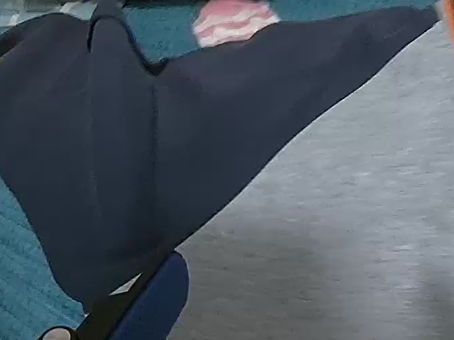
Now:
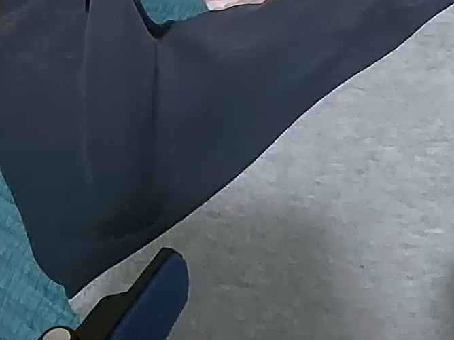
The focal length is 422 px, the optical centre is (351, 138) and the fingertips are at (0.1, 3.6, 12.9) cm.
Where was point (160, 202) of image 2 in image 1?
[161, 229]
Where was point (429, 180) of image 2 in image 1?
[399, 202]
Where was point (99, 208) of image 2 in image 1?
[107, 235]
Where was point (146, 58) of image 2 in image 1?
[144, 96]
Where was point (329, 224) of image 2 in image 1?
[309, 244]
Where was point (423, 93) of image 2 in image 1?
[395, 122]
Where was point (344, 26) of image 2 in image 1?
[323, 60]
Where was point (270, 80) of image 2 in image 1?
[256, 114]
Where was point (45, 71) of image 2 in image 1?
[51, 108]
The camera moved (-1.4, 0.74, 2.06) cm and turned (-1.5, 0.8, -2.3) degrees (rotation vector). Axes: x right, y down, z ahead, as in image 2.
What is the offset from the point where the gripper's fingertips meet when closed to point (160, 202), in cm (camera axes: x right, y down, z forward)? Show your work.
Match in image 1: (161, 229)
Lens distortion: too large to triangulate
Estimated depth ≈ 16.5 cm
Right of the camera ≈ -8.1 cm
Down from the camera ≈ 2.8 cm
Offset = (right, down, depth) − fingertips = (-8.1, 2.8, 16.5) − (0.1, 3.6, 12.9) = (-8.2, -0.8, 3.6) cm
Would closing now pinch that exact spot? no
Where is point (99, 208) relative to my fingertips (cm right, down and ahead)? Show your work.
Match in image 1: (107, 235)
Lens distortion: too large to triangulate
Estimated depth ≈ 16.3 cm
Right of the camera ≈ -11.4 cm
Down from the camera ≈ 3.2 cm
Offset = (right, down, depth) − fingertips = (-11.4, 3.2, 16.3) − (0.1, 3.6, 12.9) = (-11.5, -0.4, 3.4) cm
Would closing now pinch that exact spot? no
